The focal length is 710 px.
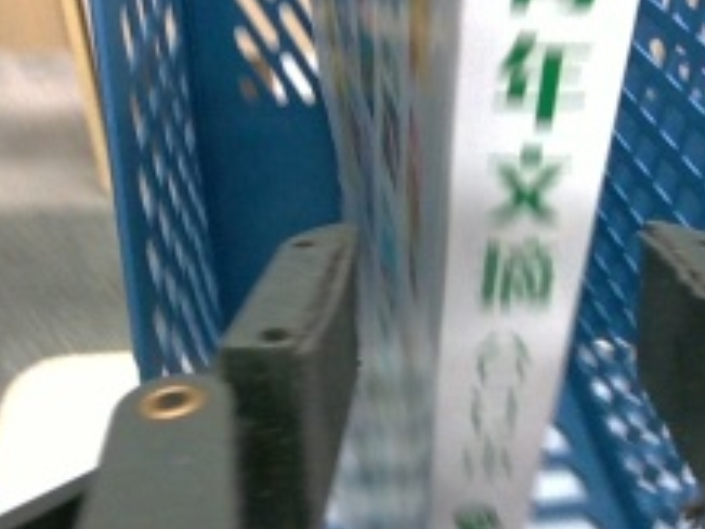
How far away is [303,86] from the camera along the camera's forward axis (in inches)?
10.94

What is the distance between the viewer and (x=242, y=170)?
0.970 ft

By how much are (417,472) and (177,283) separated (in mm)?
135

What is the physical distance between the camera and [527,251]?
68 mm

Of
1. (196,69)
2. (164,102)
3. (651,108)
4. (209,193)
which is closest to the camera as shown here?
(164,102)

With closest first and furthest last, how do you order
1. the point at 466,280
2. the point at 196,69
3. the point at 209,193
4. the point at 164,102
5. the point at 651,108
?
1. the point at 466,280
2. the point at 164,102
3. the point at 651,108
4. the point at 196,69
5. the point at 209,193

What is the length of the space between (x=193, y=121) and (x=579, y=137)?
0.788ft

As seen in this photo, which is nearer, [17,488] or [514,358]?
[514,358]

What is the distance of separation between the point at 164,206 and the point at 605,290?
18.0 cm

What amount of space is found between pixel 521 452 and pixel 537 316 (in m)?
0.03

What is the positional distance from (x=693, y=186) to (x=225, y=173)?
0.591ft

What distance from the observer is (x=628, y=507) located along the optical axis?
0.28 meters

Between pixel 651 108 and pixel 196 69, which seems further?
pixel 196 69

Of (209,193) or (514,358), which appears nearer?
(514,358)

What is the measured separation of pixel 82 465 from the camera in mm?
318

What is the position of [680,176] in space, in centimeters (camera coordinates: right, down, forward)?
(11.0, -2.9, 22.4)

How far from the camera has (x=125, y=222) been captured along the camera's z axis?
0.17 m

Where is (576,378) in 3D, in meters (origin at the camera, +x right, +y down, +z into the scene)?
(0.105, 0.053, 0.322)

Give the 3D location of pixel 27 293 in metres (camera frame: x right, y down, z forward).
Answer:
(-0.586, 0.051, 1.377)

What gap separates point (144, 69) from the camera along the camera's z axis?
7.51 inches

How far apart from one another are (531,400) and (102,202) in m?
1.63

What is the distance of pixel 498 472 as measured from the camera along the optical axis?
96 millimetres

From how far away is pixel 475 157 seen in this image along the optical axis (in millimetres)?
59
